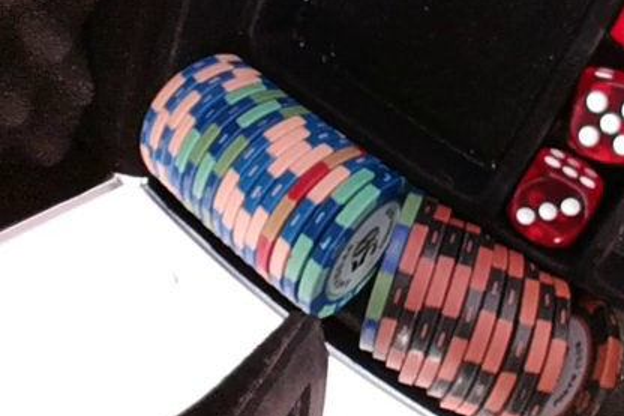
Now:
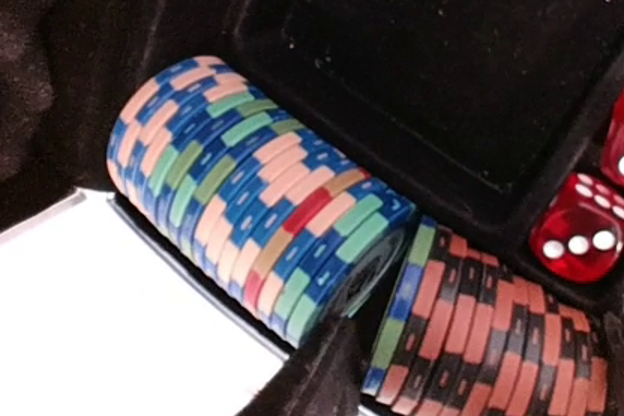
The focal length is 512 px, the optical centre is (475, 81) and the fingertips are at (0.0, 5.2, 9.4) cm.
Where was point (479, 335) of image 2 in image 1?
[456, 292]
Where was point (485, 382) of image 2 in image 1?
[462, 336]
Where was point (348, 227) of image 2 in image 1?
[344, 196]
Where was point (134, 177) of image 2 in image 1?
[163, 158]
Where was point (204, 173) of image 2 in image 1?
[221, 151]
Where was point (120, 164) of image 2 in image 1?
[151, 147]
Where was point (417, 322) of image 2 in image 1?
[403, 278]
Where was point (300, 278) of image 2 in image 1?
[305, 243]
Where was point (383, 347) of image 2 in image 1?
[375, 301]
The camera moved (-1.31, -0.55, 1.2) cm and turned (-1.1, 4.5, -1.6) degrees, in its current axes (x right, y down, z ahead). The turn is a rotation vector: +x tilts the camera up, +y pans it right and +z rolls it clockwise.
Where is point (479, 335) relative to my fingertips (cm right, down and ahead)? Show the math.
In image 1: (456, 292)
Lens distortion: noticeable, but triangulation still works here
Without the rotation = (456, 292) rotated by (1.1, -4.5, 1.6) degrees = (410, 281)
Parallax in x = 410 - 479 = -69 px
Pixels from centre = 410 - 475 = -65 px
Depth = (focal length * move right - pixels from centre * move ahead) / parallax = (512 * (-1.31) - (-65) * 1.2) / (-69) = (-670.72 - (-78)) / (-69) = -592.72 / (-69) = 8.6 cm
Right of the camera ≈ 0.1 cm
Down from the camera ≈ 4.6 cm
From the fingertips = (right, down, depth) - fingertips = (0.1, 4.6, 8.6) - (0.0, 5.2, 9.4) = (0.1, -0.6, -0.8) cm
If I closed now, would that point be between the fingertips? yes
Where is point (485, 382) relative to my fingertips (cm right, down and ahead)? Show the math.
In image 1: (462, 336)
Lens distortion: noticeable, but triangulation still works here
Without the rotation = (462, 336) rotated by (1.1, -4.5, 1.6) degrees = (415, 324)
Parallax in x = 415 - 485 = -70 px
Pixels from centre = 415 - 475 = -60 px
Depth = (focal length * move right - pixels from centre * move ahead) / parallax = (512 * (-1.31) - (-60) * 1.2) / (-70) = (-670.72 - (-72)) / (-70) = -598.72 / (-70) = 8.6 cm
Right of the camera ≈ 0.2 cm
Down from the camera ≈ 5.7 cm
From the fingertips = (right, down, depth) - fingertips = (0.2, 5.7, 8.6) - (0.0, 5.2, 9.4) = (0.2, 0.5, -0.8) cm
If I closed now, would that point be between the fingertips? yes
